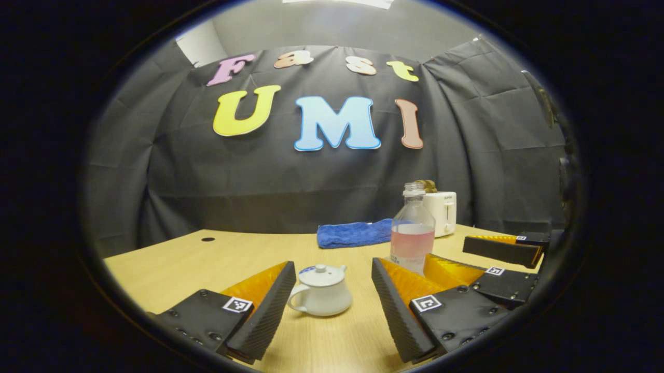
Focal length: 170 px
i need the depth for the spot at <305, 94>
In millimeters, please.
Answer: ~683 mm
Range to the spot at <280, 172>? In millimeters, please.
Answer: ~653 mm
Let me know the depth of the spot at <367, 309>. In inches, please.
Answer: ~7.1 in
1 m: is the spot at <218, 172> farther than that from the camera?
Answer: no
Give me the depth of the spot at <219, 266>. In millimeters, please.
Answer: ~299 mm
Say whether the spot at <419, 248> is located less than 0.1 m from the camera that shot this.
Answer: no
